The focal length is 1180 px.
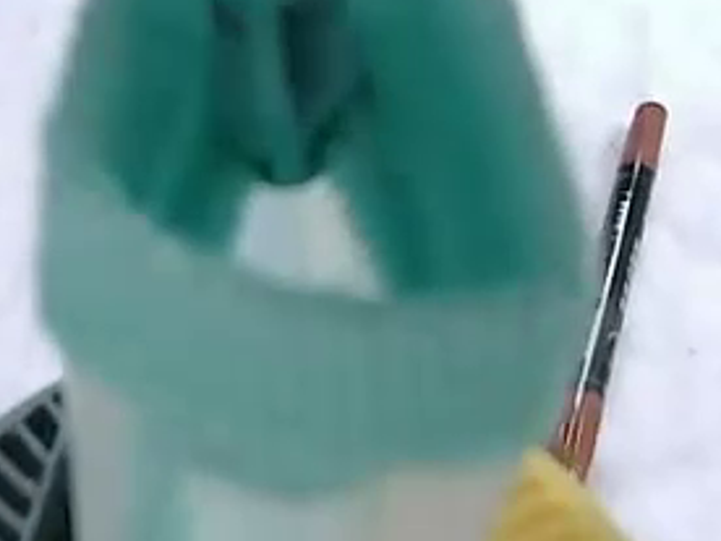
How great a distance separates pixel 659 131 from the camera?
0.35m

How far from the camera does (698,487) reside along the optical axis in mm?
292

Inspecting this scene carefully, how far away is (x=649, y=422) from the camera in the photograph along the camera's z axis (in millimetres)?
304

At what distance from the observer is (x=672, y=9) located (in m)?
0.39

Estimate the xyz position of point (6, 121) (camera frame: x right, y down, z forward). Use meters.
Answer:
(-0.111, -0.047, 0.361)

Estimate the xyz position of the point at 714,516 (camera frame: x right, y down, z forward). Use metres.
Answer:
(0.079, 0.055, 0.287)

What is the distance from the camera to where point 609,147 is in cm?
35.7

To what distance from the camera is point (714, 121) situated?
36.1cm

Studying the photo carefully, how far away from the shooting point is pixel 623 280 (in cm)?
32.6

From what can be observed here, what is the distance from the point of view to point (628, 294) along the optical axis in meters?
0.33

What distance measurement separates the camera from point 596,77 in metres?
0.37
